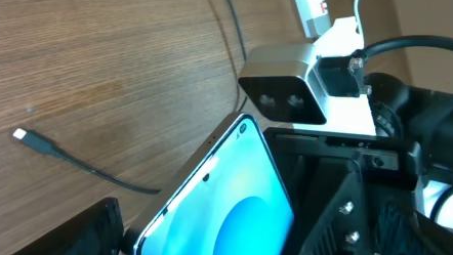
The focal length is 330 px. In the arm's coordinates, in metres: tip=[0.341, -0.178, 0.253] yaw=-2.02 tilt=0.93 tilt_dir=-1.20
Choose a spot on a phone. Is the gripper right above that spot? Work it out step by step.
Phone: pixel (210, 236)
Spot straight below the gripper: (202, 204)
Gap right in the picture ≈ 0.005 m
Gap up in the picture ≈ -0.012 m
Picture right, in the arm's axes = (cos(yaw), sin(yaw)) = (cos(-2.02), sin(-2.02)) = (-0.434, -0.901)
Picture up, in the arm's axes = (-sin(yaw), cos(yaw)) = (0.901, -0.434)
Move = gap right * picture right + gap up * picture up = 0.005 * (-0.434, -0.901) + (-0.012) * (0.901, -0.434) = (-0.013, 0.001) m
New position = tip + move = (0.341, -0.178) + (-0.013, 0.001) = (0.328, -0.177) m
Length of the move = sqrt((-0.013)^2 + 0.001^2) = 0.013 m
Lined up (within 0.02 m)? 0.013 < 0.02, so yes
